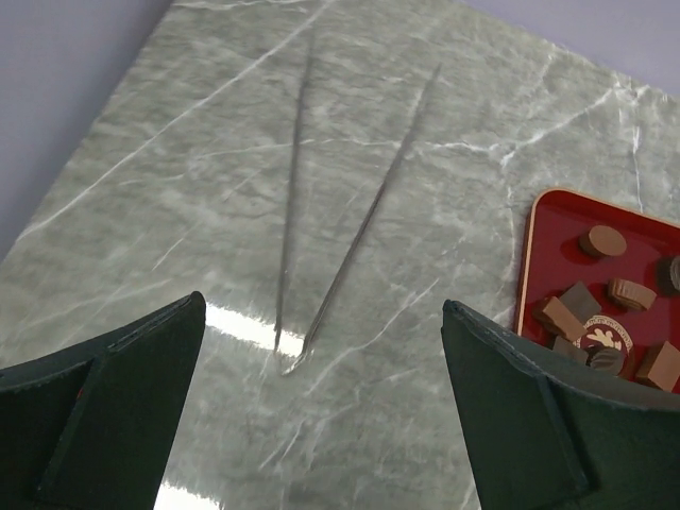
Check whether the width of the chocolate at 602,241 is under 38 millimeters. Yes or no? Yes
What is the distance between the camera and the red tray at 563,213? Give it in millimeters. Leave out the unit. 358
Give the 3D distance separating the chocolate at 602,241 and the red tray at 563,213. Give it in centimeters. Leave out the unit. 3.9
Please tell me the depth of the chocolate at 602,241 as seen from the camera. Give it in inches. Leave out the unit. 13.3
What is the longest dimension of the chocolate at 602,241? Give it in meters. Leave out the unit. 0.038
